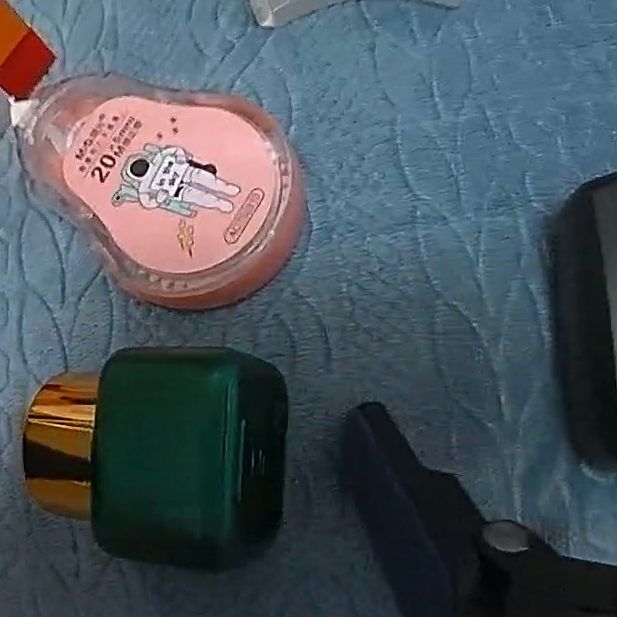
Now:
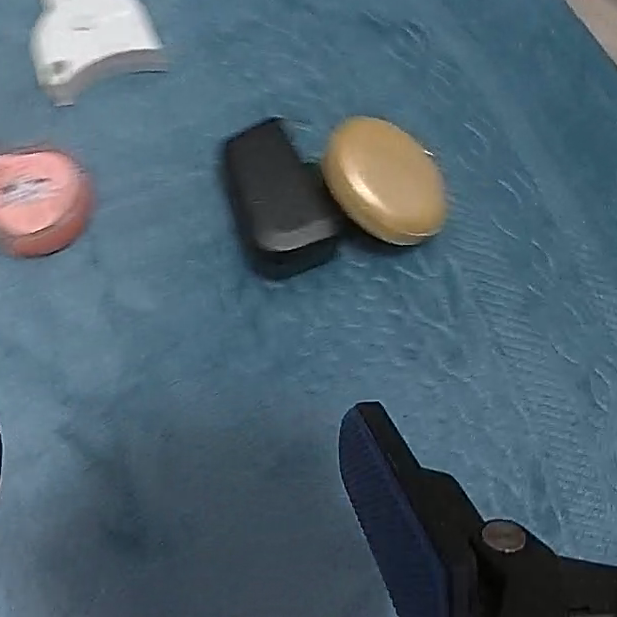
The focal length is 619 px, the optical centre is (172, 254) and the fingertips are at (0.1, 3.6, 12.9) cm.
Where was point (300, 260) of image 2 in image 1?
out of view
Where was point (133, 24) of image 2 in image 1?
out of view
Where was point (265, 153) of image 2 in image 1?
out of view
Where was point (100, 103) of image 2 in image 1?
[336, 37]
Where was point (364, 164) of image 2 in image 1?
out of view
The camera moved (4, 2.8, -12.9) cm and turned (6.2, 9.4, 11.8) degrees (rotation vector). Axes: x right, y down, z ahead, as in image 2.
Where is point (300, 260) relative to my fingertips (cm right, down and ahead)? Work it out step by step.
In image 1: out of view, so can't triangulate
Estimated depth ≈ 22.4 cm
Right of the camera = (x - centre x) · depth / focal length = (300 - 172) · 22.4 / 619 = 4.6 cm
Down from the camera = (y - centre y) · depth / focal length = (260 - 254) · 22.4 / 619 = 0.2 cm
From the fingertips = (right, down, depth) - fingertips = (4.6, 0.2, 22.4) - (0.1, 3.6, 12.9) = (4.5, -3.4, 9.5) cm
Is that point where the fingertips would close? no
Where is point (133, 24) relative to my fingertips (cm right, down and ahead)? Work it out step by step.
In image 1: out of view, so can't triangulate
Estimated depth ≈ 27.3 cm
Right of the camera ≈ -1.8 cm
Down from the camera ≈ -10.7 cm
From the fingertips = (right, down, depth) - fingertips = (-1.8, -10.7, 27.3) - (0.1, 3.6, 12.9) = (-1.9, -14.3, 14.4) cm
Is that point where the fingertips would close? no
